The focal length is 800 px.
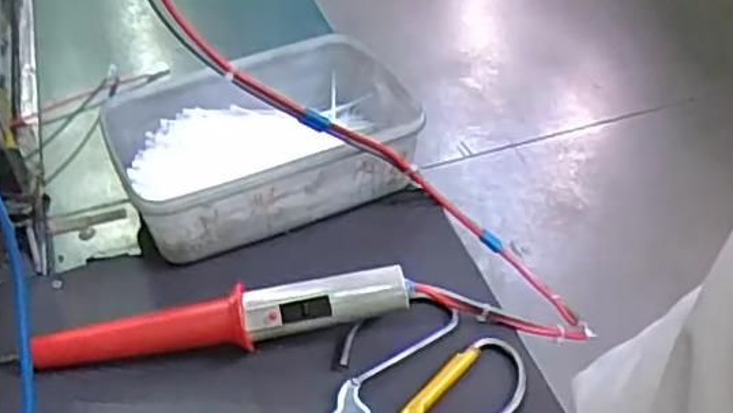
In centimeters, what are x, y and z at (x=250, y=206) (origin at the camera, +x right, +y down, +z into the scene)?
(-8.4, 0.0, 56.6)

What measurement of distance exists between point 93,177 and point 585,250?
50.63 inches

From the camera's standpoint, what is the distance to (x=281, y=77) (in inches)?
27.03

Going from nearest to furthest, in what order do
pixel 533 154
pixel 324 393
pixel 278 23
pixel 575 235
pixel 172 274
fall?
pixel 324 393 → pixel 172 274 → pixel 278 23 → pixel 575 235 → pixel 533 154

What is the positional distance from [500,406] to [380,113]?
11.83 inches

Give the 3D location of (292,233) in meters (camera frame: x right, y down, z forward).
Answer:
(-0.056, 0.021, 0.598)

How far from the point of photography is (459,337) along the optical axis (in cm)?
52.6

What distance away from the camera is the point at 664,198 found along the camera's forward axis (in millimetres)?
1860

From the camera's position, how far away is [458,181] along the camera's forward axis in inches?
73.79

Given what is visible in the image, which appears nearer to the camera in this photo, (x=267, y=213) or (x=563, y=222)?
(x=267, y=213)

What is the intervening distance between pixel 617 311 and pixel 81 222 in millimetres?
1307

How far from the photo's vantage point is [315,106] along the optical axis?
72.0cm

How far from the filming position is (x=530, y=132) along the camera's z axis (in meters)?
2.150

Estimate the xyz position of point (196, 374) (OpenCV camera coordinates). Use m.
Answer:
(-0.110, 0.109, 0.506)

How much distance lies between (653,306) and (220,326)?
1.363 meters

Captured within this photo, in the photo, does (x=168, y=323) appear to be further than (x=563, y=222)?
No

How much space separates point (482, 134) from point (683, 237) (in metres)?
0.587

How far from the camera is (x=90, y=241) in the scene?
1.998 feet

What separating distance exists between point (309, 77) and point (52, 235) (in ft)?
0.836

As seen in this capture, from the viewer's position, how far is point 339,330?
0.522m

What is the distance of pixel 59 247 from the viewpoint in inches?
23.76

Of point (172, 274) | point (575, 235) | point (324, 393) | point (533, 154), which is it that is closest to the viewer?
point (324, 393)

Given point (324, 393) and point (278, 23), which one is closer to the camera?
point (324, 393)
